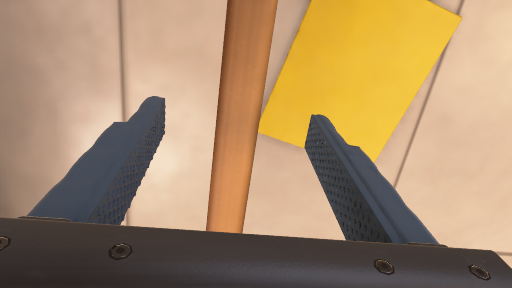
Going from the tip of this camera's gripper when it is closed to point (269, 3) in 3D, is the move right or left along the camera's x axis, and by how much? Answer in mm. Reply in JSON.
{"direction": "right", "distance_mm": 19}

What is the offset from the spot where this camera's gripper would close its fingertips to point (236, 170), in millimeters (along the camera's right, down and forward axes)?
(-2, 31, 12)

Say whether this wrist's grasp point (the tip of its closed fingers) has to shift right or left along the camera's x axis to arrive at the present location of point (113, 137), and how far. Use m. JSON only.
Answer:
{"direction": "left", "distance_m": 0.049}

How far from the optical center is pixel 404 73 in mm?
370

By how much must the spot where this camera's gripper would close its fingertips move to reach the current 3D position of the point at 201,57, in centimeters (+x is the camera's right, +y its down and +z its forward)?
(-4.7, -8.0, 14.6)

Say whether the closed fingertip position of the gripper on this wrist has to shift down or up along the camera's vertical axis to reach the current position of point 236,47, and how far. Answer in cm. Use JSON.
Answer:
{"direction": "up", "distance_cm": 4.2}

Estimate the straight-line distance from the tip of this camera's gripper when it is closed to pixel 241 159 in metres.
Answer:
0.025

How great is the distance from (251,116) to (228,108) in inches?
0.60

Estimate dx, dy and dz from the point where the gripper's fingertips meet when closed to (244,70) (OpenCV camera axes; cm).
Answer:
(0.5, -3.0, -1.6)

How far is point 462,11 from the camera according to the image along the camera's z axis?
0.350 meters

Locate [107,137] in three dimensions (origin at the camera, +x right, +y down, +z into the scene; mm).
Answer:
(-63, -3, 138)

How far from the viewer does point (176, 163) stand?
406 millimetres

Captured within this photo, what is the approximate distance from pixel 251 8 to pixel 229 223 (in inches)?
5.73

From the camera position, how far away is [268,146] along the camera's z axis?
15.90 inches

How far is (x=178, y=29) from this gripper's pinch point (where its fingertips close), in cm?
18.3

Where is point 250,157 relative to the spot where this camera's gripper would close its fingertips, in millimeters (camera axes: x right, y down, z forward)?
(8, 22, 10)

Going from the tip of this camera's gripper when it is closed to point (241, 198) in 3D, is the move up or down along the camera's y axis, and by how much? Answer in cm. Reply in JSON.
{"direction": "down", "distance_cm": 5.1}

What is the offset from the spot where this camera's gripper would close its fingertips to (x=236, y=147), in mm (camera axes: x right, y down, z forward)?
(-1, 15, 5)

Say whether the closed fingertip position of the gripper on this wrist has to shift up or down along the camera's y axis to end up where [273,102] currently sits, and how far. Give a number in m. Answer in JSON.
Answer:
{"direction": "up", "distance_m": 0.035}
